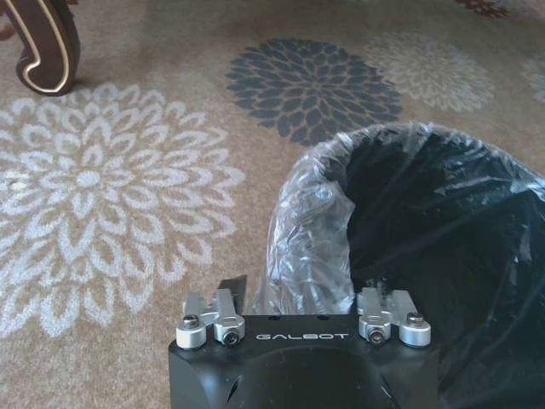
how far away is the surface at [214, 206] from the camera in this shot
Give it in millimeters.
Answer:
about 497 mm
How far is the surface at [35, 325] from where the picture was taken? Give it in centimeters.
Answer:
about 36.8 cm
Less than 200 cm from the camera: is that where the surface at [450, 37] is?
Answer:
yes
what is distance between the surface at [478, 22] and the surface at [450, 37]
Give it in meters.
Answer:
about 0.186 m
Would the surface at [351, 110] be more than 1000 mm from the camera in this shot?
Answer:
no
